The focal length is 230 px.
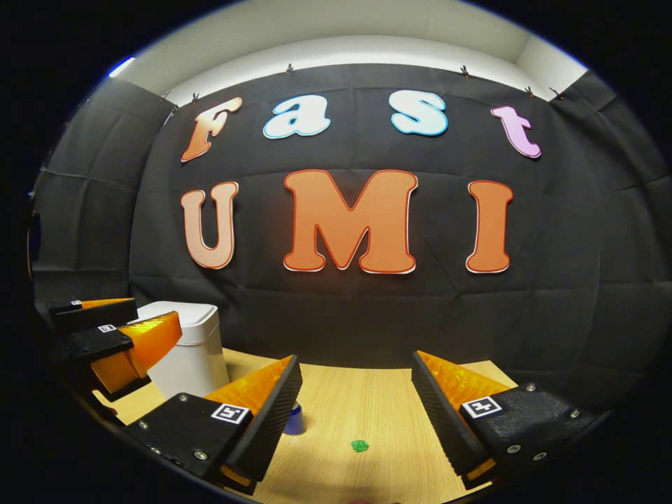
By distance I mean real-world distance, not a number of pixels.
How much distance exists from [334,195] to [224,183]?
1.313 ft

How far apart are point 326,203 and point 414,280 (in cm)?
35.3

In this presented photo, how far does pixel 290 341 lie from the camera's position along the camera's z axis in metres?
0.70

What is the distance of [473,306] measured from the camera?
0.59 m

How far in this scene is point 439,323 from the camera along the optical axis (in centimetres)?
61.0

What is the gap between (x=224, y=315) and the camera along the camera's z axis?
0.71 metres

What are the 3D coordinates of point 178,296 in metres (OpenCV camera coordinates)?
(-0.660, 0.202, 0.749)

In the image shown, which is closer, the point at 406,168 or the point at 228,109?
the point at 406,168

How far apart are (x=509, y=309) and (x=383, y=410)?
0.54m

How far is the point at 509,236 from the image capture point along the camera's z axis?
1.802ft

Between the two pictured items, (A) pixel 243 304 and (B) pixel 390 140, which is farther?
(A) pixel 243 304

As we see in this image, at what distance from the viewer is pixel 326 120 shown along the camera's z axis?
62.9cm

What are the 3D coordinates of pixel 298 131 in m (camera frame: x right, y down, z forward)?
(-0.130, -0.457, 0.648)

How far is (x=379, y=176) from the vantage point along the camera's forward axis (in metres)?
0.60

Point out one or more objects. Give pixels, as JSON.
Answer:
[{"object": "small green crumpled paper", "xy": [359, 445]}]

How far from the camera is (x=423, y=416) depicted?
0.39 m

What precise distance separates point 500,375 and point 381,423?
0.47 metres

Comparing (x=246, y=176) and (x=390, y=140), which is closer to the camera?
(x=390, y=140)
